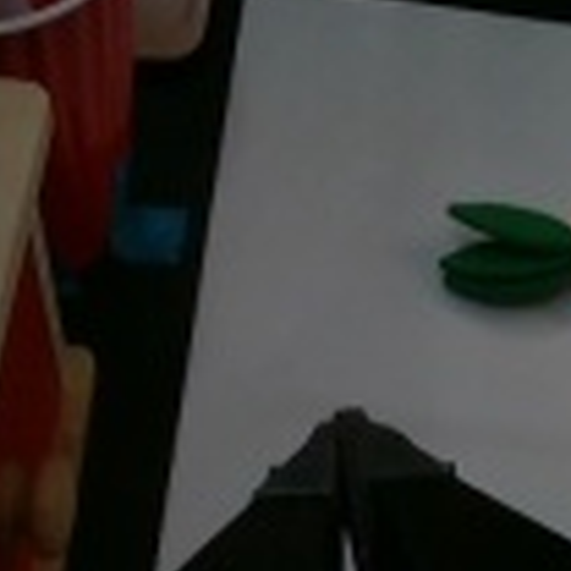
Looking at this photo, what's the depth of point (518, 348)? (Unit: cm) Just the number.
35.3
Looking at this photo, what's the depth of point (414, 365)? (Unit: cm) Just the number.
34.7
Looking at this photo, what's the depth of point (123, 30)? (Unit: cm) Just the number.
30.9
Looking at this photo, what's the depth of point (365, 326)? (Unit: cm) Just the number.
35.5
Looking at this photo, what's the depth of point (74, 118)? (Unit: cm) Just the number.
30.7
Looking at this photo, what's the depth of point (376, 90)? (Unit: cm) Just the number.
42.2
